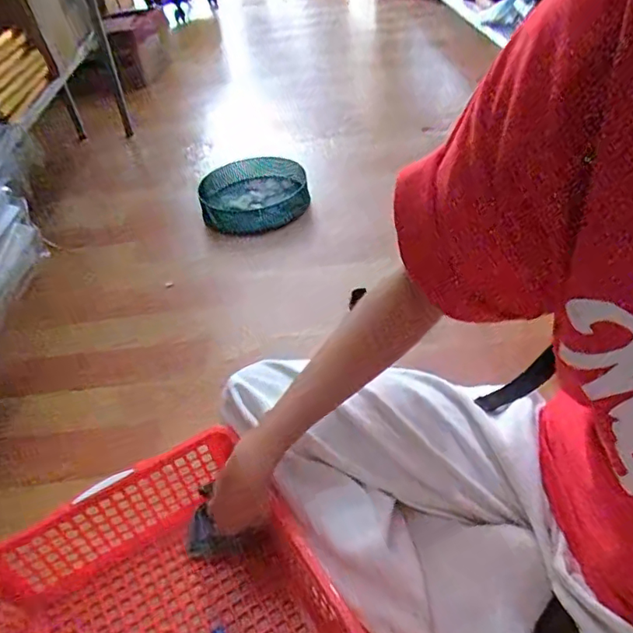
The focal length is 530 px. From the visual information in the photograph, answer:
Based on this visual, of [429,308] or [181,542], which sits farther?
[181,542]

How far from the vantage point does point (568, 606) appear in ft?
1.369

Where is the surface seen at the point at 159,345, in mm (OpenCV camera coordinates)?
(-248, 47, 838)

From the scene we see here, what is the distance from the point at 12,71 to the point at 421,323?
0.949 meters

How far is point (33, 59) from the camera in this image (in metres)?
1.053

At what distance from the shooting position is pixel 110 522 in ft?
1.894

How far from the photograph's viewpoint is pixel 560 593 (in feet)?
1.390

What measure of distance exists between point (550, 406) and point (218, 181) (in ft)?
2.777

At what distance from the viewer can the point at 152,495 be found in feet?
1.948

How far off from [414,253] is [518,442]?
24.8 centimetres

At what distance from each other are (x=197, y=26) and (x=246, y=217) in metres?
1.825

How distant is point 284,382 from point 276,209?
22.95 inches

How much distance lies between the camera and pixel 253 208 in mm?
1102

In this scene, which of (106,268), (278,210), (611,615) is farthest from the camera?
(278,210)

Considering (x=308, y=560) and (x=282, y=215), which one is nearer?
(x=308, y=560)

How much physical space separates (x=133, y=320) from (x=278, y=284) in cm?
25.2

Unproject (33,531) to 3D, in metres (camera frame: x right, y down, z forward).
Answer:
(-0.291, 0.221, 0.534)

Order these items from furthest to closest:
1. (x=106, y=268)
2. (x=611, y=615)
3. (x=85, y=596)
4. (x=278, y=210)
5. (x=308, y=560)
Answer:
(x=278, y=210) → (x=106, y=268) → (x=85, y=596) → (x=308, y=560) → (x=611, y=615)

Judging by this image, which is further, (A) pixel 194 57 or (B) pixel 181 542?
(A) pixel 194 57

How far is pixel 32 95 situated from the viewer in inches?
42.58

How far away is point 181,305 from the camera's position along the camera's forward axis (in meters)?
0.933

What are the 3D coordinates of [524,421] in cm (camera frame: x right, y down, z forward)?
(20.8, 10.5, 53.1)

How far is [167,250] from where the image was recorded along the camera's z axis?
3.550 feet
